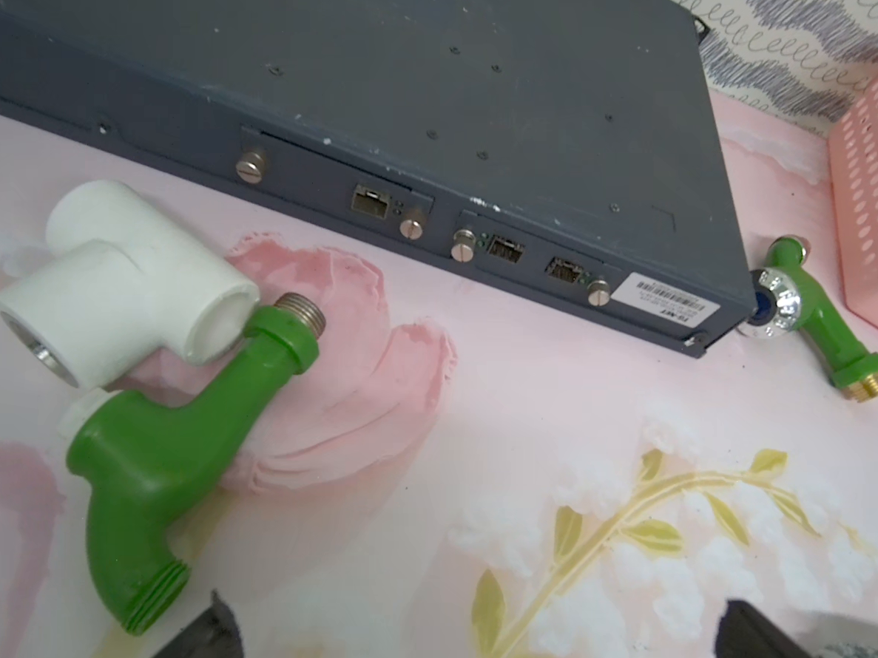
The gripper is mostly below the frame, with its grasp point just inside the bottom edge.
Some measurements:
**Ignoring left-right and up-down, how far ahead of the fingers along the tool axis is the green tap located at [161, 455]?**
5.8 cm

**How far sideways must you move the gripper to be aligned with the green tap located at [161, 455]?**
left: 9.6 cm

